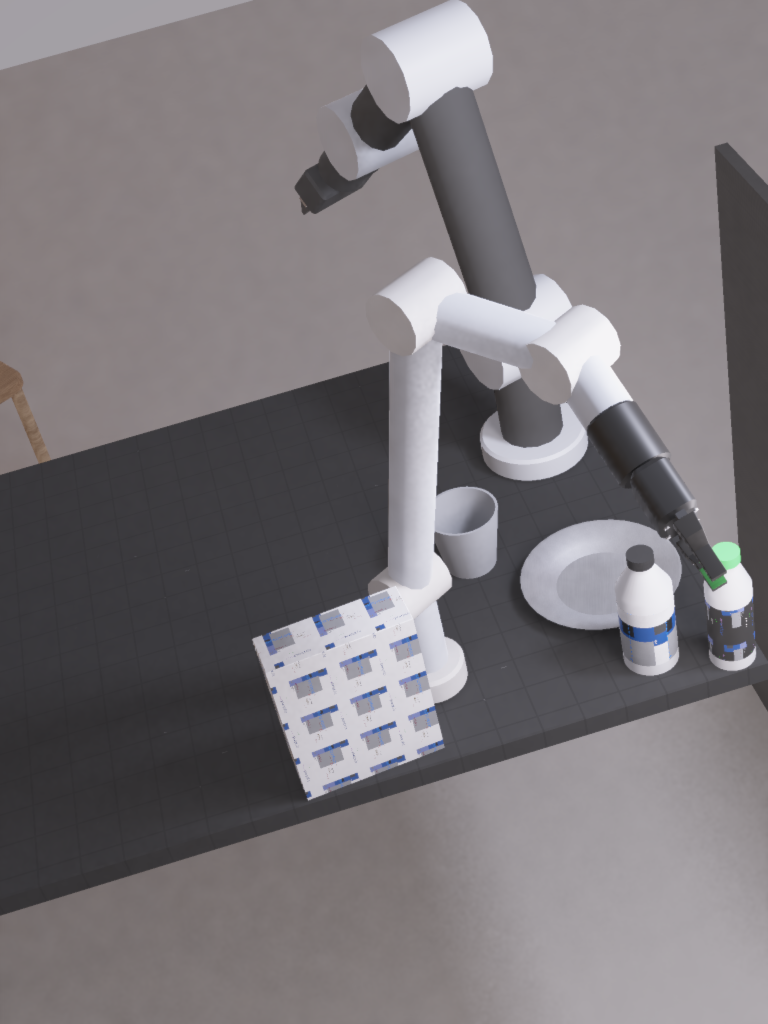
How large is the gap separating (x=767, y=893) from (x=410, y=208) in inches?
99.28

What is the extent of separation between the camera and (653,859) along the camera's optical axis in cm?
270.4

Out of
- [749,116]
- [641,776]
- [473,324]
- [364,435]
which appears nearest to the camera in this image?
[473,324]

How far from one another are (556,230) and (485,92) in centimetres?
92.5

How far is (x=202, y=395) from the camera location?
403.4 cm

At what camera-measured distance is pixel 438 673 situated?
1.807m

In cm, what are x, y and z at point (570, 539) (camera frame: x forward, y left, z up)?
(196.7, -23.0, -3.4)

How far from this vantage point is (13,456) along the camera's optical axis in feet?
13.070

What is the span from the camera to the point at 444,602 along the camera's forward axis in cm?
194.6

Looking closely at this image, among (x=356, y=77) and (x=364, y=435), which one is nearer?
(x=364, y=435)

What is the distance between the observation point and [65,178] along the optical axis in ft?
16.846

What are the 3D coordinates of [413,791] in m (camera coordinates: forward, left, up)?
(2.916, -0.054, -0.512)

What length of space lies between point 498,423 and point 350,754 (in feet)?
1.957

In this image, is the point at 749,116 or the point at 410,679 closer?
the point at 410,679

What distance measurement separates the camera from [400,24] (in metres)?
1.850

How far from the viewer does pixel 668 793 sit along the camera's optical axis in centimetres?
280.4

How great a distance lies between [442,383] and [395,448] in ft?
2.477
